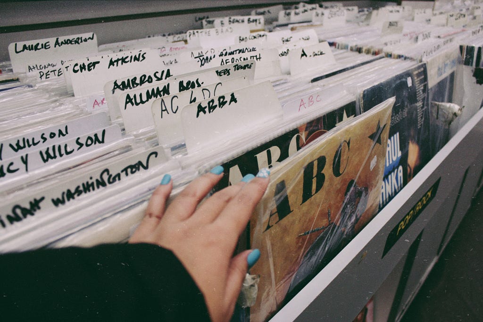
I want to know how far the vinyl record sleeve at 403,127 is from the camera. 55.7 cm
